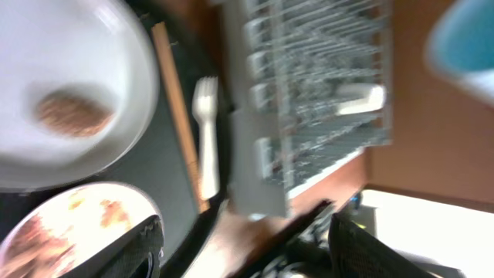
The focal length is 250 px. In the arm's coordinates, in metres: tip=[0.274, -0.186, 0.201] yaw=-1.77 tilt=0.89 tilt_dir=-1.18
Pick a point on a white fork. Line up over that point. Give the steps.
White fork: pixel (204, 100)
Spot straight below the gripper: (95, 171)
Gap right in the image ≈ 0.132 m
Gap up in the image ≈ 0.081 m
Image right, in the arm's axes = (cos(yaw), sin(yaw)) = (cos(-1.77), sin(-1.77)) = (-0.198, -0.980)
Image up, in the arm's axes = (-sin(yaw), cos(yaw)) = (0.980, -0.198)
Move = gap right × image right + gap up × image up = 0.132 × (-0.198, -0.980) + 0.081 × (0.980, -0.198) = (0.053, -0.145) m
Target = tip + move = (0.274, -0.186) + (0.053, -0.145) = (0.327, -0.331) m
Length of the move = √(0.053² + (-0.145)²) = 0.154 m
Already lined up (within 0.02 m)? 0.154 ≥ 0.02, so no
